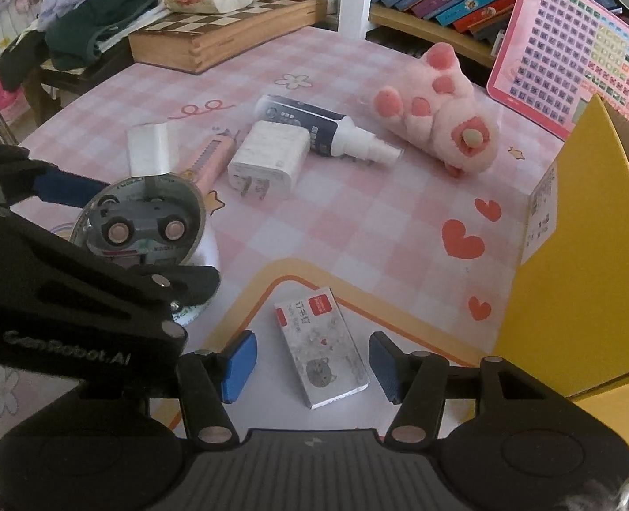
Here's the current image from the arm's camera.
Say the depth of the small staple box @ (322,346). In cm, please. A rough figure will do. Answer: around 15 cm
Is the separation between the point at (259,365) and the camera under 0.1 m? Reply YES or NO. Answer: NO
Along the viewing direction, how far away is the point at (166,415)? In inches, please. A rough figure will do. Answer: around 6 in
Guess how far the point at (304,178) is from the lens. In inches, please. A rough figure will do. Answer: around 9 in
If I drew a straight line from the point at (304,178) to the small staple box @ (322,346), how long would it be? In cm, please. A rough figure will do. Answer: around 13 cm
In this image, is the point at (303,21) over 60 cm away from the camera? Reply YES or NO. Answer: NO
